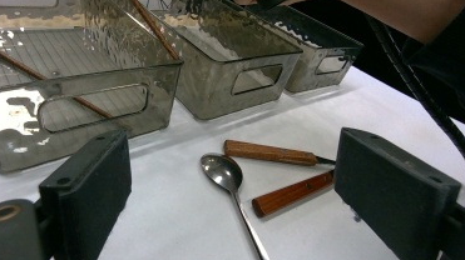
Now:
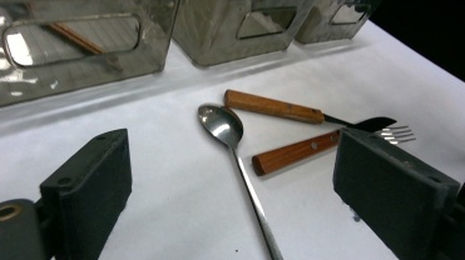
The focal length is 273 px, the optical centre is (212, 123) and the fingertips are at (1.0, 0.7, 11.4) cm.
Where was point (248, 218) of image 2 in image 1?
[252, 258]
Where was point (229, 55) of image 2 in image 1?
[227, 108]
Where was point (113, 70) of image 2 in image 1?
[125, 130]
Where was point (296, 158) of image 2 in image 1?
[293, 199]
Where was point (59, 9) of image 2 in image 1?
[83, 85]
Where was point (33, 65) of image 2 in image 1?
[59, 130]
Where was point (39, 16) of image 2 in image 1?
[67, 92]
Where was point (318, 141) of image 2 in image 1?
[313, 182]
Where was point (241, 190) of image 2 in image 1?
[243, 232]
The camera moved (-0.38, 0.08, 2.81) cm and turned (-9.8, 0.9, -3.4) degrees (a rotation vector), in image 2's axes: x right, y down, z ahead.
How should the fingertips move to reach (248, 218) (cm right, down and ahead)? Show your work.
Match in image 1: (252, 258)
Lens distortion: small
With the camera's turn undone = (252, 258) rotated by (9.8, -0.9, 3.4) degrees = (239, 206)
Shift in y = 206 − 218 = -12 px
Pixels from centre = 206 − 123 = 83 px
Depth = (focal length × move down − pixels from centre × move ahead) ÷ shift = (273 × 0.08 − 83 × 2.81) ÷ (-12) = (21.84 − 233.23) ÷ (-12) = -211.39 ÷ (-12) = 17.6 cm
Right of the camera = (x − centre x) × depth ÷ focal length = (248 − 212) × 17.6 ÷ 273 = 2.3 cm
Down from the camera = (y − centre y) × depth ÷ focal length = (218 − 123) × 17.6 ÷ 273 = 6.1 cm
From the fingertips = (right, down, depth) − fingertips = (2.3, 6.1, 17.6) − (1.0, 0.7, 11.4) = (1.3, 5.4, 6.2) cm
Would the fingertips close on that exact spot? no
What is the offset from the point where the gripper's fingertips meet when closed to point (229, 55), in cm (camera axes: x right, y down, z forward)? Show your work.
Match in image 1: (227, 108)
Lens distortion: small
With the camera's turn undone = (227, 108) rotated by (9.8, -0.9, 3.4) degrees = (225, 61)
Shift in y = 61 − 55 = 6 px, too small to triangulate
Depth by eye ≈ 28.3 cm
Right of the camera = (x − centre x) × depth ÷ focal length = (229 − 212) × 28.3 ÷ 273 = 1.8 cm
Down from the camera = (y − centre y) × depth ÷ focal length = (55 − 123) × 28.3 ÷ 273 = -7.0 cm
From the fingertips = (right, down, depth) − fingertips = (1.8, -7.0, 28.3) − (1.0, 0.7, 11.4) = (0.8, -7.7, 16.9) cm
Would the fingertips close on that exact spot? no
